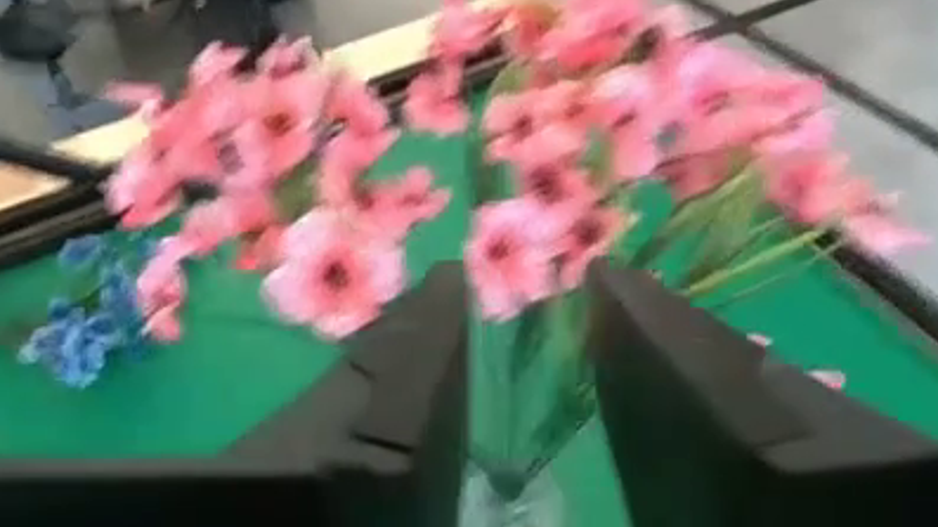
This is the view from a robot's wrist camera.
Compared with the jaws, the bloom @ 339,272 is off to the left.
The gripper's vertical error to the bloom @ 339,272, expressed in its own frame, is 5.1 cm down.
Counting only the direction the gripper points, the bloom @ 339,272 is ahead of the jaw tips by 9.8 cm.
